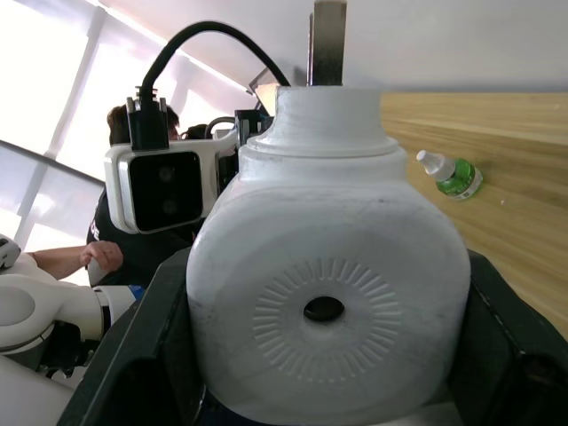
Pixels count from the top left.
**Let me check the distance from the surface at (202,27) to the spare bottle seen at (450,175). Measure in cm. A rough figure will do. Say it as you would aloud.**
thirty-one centimetres

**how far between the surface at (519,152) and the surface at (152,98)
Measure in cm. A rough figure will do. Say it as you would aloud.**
thirty-nine centimetres

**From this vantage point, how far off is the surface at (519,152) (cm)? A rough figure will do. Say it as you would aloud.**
thirty-eight centimetres

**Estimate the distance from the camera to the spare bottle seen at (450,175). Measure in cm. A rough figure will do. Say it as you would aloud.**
forty centimetres

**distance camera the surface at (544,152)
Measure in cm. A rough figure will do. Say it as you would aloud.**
thirty-five centimetres

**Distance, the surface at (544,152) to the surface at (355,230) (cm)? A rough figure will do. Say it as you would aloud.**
thirty-nine centimetres

